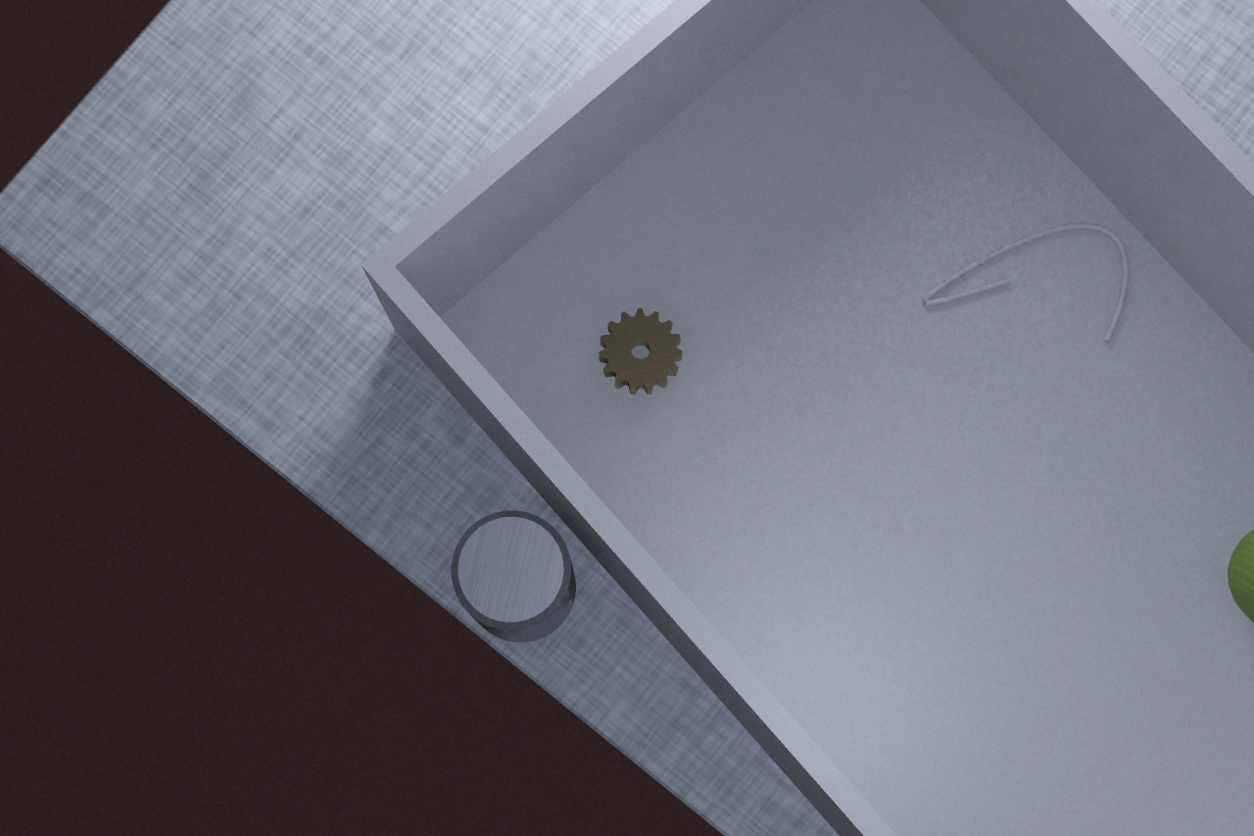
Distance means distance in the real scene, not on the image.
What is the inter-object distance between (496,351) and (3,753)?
110.4 centimetres

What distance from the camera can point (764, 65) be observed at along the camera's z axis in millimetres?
1323

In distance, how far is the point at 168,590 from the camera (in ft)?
7.18

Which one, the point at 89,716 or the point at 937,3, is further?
the point at 89,716

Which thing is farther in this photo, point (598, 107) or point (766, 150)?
point (766, 150)

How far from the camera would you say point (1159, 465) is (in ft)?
4.20

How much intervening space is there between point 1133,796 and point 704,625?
32.2 centimetres

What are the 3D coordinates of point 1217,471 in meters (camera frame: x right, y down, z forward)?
(0.359, 0.033, 1.281)

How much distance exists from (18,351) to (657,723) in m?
1.21

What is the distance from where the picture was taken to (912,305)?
129.7 centimetres

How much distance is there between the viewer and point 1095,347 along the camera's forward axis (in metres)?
1.29

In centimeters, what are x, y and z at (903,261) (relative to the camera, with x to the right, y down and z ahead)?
(17.1, -9.7, 130.2)

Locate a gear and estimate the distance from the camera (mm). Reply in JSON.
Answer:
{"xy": [648, 338], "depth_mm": 1277}

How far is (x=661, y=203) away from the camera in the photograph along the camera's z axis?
1.31 meters

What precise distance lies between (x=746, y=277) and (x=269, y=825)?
1081mm

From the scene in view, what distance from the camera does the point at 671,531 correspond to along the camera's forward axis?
1274 millimetres

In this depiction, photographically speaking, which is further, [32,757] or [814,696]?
[32,757]

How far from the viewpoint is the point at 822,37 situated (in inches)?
52.20
